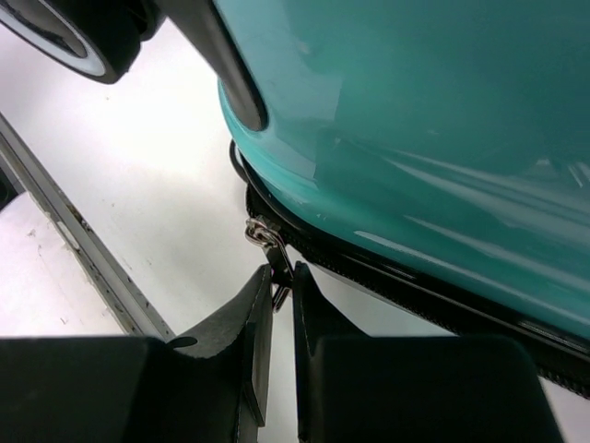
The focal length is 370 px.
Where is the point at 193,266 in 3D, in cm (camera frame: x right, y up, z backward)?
(-7.5, -3.0, -26.4)

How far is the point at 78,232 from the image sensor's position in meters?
0.305

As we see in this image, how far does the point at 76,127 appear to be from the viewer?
0.352 meters

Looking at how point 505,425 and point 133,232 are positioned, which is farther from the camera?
point 133,232

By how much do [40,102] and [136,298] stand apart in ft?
0.871

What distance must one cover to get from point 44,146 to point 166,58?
0.149m

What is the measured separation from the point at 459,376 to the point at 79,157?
0.382 metres

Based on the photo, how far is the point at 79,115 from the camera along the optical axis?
357 mm

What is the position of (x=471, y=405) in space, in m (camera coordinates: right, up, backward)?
(0.014, -0.015, -0.030)

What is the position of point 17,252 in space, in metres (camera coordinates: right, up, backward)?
(-0.244, -0.025, -0.315)

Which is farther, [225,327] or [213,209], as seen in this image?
[213,209]

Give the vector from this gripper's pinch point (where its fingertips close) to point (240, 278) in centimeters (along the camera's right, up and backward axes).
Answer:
(-3.4, -1.8, -10.2)

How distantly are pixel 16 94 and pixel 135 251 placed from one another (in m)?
0.276

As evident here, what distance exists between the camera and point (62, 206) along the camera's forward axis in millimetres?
320

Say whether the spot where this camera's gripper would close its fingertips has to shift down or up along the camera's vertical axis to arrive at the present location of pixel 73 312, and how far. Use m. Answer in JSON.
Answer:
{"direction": "down", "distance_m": 0.048}

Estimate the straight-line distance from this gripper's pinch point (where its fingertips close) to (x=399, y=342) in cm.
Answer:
11.7

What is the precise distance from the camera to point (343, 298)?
226mm

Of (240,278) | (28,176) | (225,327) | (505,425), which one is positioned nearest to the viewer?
(505,425)

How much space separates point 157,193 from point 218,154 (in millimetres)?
60

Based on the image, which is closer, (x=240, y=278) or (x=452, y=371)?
(x=452, y=371)

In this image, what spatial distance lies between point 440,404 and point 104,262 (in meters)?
0.306

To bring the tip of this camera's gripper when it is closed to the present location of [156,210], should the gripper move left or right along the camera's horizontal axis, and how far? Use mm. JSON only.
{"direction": "left", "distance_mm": 107}

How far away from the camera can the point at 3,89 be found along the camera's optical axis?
411 millimetres

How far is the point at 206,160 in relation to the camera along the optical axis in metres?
0.294

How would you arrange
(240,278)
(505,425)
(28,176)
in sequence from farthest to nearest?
1. (28,176)
2. (240,278)
3. (505,425)

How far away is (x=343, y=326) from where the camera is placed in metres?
0.084

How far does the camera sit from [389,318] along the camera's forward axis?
8.47 inches
